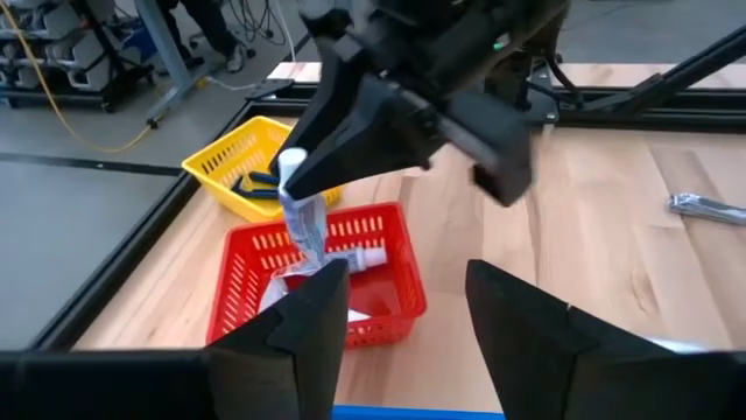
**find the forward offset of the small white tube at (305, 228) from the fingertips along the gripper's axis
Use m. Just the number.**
0.120

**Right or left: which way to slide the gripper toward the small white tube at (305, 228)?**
left

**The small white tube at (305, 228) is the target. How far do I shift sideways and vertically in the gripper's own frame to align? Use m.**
left by 0.054 / down by 0.033

